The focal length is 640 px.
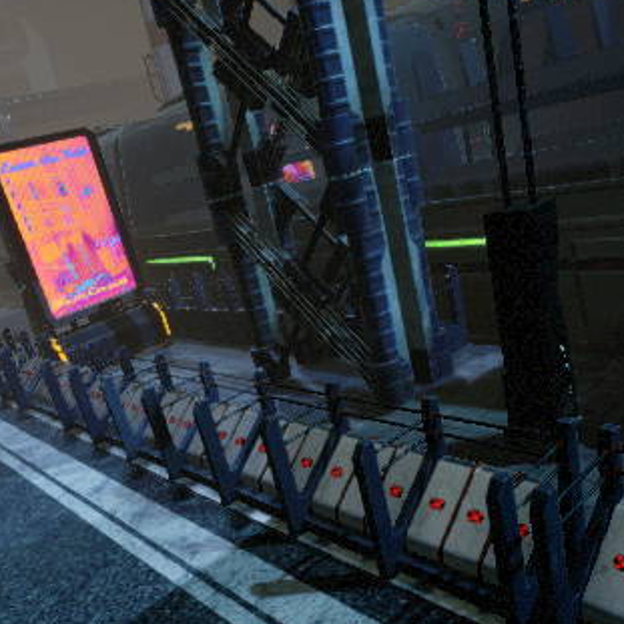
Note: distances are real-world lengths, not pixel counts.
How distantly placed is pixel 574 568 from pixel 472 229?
6.20 meters

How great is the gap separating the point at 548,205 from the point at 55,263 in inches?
776

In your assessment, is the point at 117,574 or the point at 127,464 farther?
the point at 127,464

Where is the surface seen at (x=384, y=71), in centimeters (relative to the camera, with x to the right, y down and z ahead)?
(82, -275, 799)

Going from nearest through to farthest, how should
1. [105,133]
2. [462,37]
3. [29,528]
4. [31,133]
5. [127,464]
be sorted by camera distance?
[29,528]
[127,464]
[105,133]
[462,37]
[31,133]

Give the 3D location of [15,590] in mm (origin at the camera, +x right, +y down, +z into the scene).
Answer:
(-3131, 2940, 6291)

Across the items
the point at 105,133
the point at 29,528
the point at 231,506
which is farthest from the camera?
the point at 105,133

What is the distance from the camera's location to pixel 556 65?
8.41 meters

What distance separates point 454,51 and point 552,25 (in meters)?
15.1

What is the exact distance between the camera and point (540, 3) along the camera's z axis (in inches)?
326

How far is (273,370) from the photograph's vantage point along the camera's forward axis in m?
10.2

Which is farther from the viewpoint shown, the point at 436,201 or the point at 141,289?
the point at 141,289

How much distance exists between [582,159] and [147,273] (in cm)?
1234

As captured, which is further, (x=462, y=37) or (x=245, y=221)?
(x=462, y=37)

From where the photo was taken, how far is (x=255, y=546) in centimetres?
612

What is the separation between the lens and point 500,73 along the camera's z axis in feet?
30.3

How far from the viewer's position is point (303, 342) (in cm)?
1069

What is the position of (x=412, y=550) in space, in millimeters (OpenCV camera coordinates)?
(838, 2033, 5251)

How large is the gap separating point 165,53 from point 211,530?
29.7 metres

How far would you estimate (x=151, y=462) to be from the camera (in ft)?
28.0

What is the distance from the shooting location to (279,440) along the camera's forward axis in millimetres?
5876

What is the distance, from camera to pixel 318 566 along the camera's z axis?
5603 millimetres

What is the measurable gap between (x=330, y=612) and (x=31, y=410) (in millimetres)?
9211
